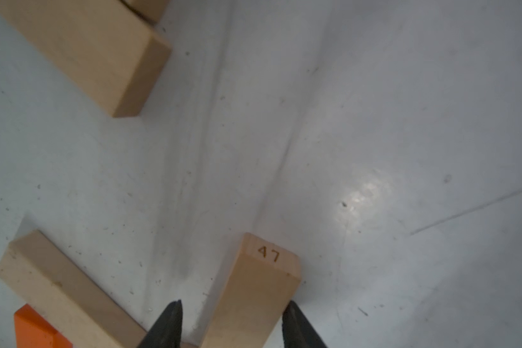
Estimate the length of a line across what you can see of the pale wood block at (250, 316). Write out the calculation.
True size ≈ 2.5 cm
Opposite edges: (217, 303), (274, 326)
Size in the image = √((274 - 217)² + (326 - 303)²) = 61 px
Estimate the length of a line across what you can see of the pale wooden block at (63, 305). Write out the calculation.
True size ≈ 3.4 cm
Opposite edges: (49, 322), (89, 278)
Size in the image = √((89 - 49)² + (322 - 278)²) = 59 px
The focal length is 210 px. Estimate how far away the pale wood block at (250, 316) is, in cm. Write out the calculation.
Distance from the camera = focal length × true size / size in the image = 210 × 2.5 / 61 = 8.6 cm
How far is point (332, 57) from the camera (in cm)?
6.7
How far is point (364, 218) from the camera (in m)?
0.08
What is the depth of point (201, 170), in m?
0.09
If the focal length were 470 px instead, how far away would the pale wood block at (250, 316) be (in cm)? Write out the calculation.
Distance from the camera = focal length × true size / size in the image = 470 × 2.5 / 61 = 19.3 cm
